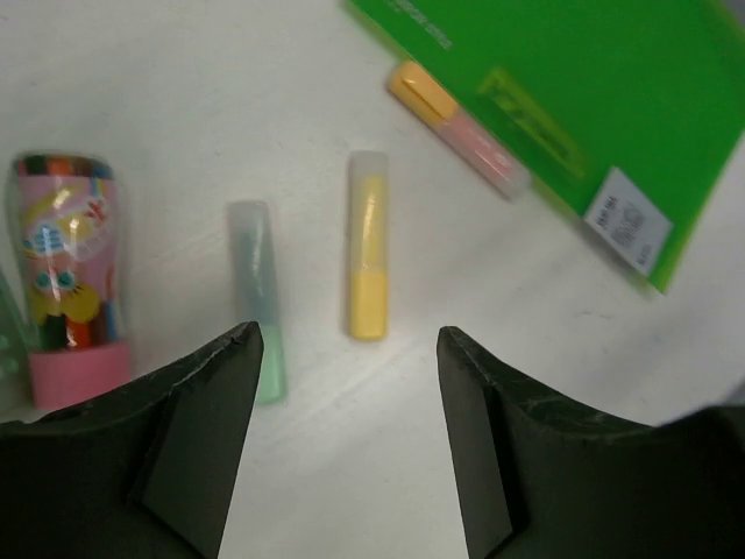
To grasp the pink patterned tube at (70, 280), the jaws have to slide left.
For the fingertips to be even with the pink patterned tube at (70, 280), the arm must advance 2.1 in.
